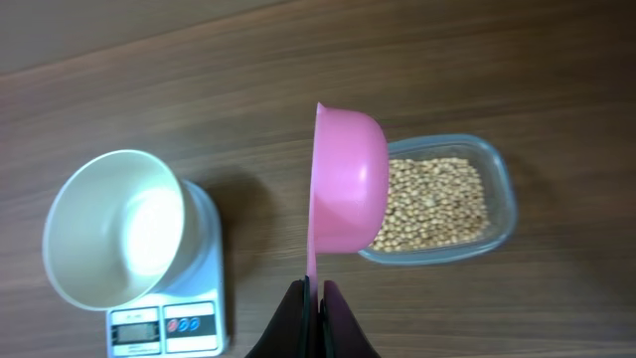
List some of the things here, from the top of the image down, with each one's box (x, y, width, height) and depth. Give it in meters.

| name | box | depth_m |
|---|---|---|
| clear plastic container | [359, 134, 159, 132] | 0.302 |
| white bowl | [43, 150, 157, 160] | 0.403 |
| digital kitchen scale | [106, 181, 123, 177] | 0.378 |

